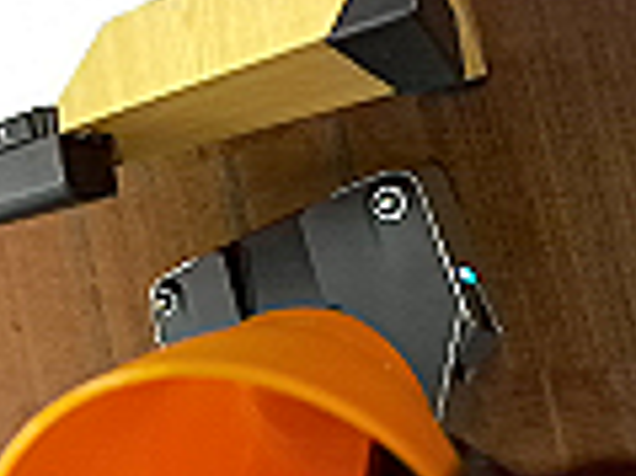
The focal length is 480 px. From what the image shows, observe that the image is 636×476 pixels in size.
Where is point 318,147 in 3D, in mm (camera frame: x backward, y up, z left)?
(-1135, 214, -1)

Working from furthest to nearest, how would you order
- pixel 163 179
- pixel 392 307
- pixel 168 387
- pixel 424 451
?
pixel 163 179 > pixel 392 307 > pixel 168 387 > pixel 424 451

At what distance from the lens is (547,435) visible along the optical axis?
0.951 m

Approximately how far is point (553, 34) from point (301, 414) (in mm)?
953

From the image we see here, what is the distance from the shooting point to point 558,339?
92.5cm

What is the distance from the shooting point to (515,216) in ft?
3.087

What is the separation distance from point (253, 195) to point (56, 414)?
3.714 feet

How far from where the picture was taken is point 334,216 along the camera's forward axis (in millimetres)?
820

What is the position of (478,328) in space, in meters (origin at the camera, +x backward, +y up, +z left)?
(-0.718, -0.137, -0.242)

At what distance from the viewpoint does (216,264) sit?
3.145 ft

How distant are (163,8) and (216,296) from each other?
2.254ft

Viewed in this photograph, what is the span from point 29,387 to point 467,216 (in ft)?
5.414

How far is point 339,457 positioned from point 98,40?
1.143 ft

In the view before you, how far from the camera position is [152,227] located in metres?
1.406

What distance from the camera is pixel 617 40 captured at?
2.731ft

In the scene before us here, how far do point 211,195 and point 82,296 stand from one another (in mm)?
622

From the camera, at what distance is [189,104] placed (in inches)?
14.18

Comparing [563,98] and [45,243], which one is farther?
[45,243]

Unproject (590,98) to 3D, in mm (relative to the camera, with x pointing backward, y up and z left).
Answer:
(-861, 256, -501)

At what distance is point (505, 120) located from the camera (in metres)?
0.933

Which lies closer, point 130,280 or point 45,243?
point 130,280

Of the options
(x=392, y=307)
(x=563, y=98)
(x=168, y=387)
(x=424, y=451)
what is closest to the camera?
(x=424, y=451)

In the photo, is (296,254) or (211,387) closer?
(211,387)
